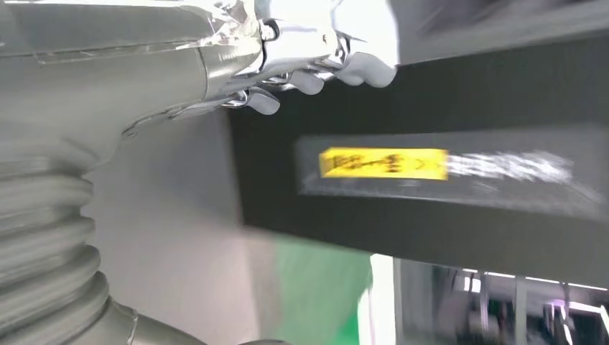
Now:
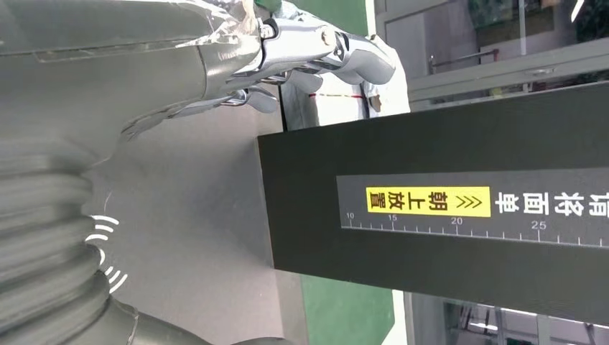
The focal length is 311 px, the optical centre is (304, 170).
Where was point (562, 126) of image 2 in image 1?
[511, 86]
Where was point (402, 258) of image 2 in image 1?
[359, 220]
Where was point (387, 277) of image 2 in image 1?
[346, 239]
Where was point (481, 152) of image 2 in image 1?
[434, 114]
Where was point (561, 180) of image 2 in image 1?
[507, 141]
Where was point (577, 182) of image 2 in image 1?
[521, 143]
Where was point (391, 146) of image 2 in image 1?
[349, 108]
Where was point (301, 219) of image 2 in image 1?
[266, 183]
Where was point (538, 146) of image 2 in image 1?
[488, 107]
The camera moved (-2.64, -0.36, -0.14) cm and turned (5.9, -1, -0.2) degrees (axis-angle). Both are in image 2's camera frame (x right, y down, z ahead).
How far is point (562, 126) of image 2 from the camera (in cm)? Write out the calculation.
Same point in image 1: (511, 86)
Lens distortion: small
With the camera's turn undone = (511, 86) rotated by (-5.9, 1, 0.2) degrees = (514, 119)
Parallax in x = 514 - 562 = -48 px
Pixels from centre = 514 - 304 = 210 px
Depth = (focal length × move right - pixels from centre × move ahead) / parallax = (311 × (-2.64) - 210 × (-0.14)) / (-48) = (-821.04 - (-29.4)) / (-48) = -791.64 / (-48) = 16.5 cm
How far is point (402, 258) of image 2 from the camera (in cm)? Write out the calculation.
Same point in image 1: (359, 220)
Lens distortion: small
With the camera's turn undone = (359, 220) rotated by (-5.9, 1, 0.2) degrees = (366, 254)
Parallax in x = 366 - 402 = -36 px
Pixels from centre = 366 - 304 = 62 px
Depth = (focal length × move right - pixels from centre × move ahead) / parallax = (311 × (-2.64) - 62 × (-0.14)) / (-36) = (-821.04 - (-8.68)) / (-36) = -812.36 / (-36) = 22.6 cm
